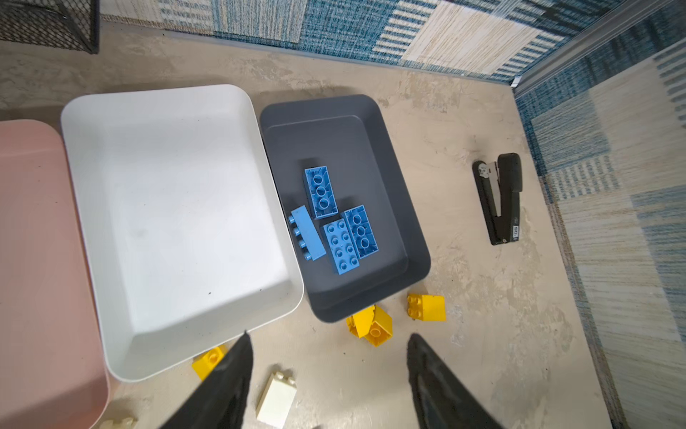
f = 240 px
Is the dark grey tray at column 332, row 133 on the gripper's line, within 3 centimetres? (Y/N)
Y
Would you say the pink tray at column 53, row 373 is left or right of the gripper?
left
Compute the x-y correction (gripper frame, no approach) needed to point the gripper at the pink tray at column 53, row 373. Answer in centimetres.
25.6 centimetres left and 14.4 centimetres down
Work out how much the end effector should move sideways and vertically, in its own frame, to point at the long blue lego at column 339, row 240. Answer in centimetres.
1.7 centimetres right and 9.0 centimetres down
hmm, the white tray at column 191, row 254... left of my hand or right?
left
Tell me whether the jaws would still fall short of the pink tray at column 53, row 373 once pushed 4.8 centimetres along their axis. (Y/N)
Y
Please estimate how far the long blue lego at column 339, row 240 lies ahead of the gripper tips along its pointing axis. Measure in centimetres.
about 20.2 centimetres
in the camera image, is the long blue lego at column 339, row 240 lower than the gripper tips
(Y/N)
N
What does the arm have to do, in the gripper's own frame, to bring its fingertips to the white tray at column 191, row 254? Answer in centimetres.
15.8 centimetres left, 8.4 centimetres down and 16.9 centimetres forward
